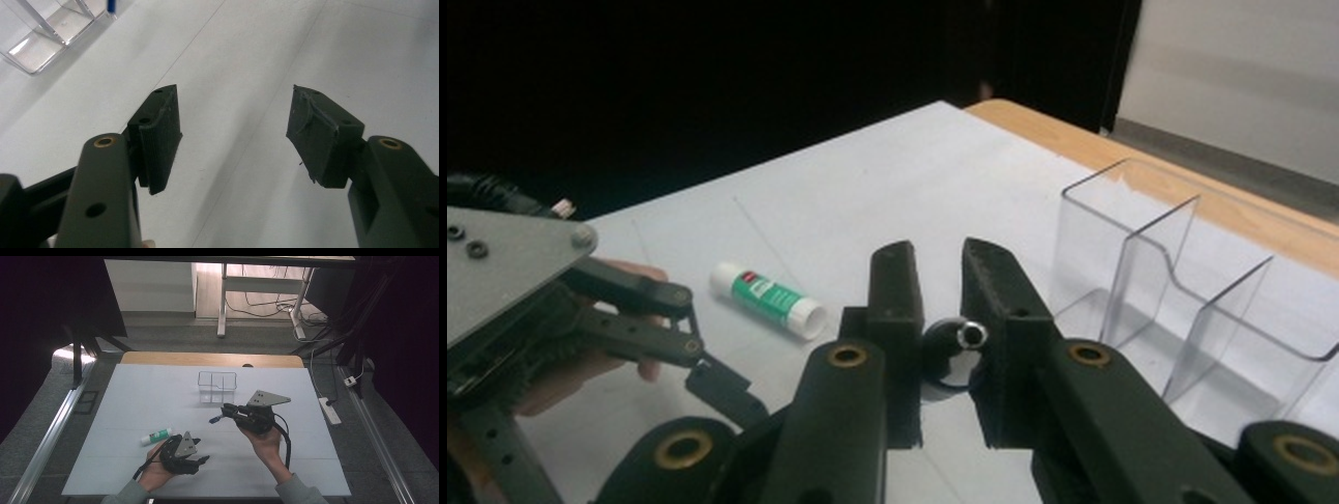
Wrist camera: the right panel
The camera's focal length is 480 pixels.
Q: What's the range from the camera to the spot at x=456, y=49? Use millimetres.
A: 837mm
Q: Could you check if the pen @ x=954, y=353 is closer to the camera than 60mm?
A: no
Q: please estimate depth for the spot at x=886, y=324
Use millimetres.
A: 77mm
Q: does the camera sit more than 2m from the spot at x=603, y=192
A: no
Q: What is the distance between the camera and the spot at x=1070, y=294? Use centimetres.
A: 28.0cm
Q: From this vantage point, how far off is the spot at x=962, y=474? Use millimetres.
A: 240mm
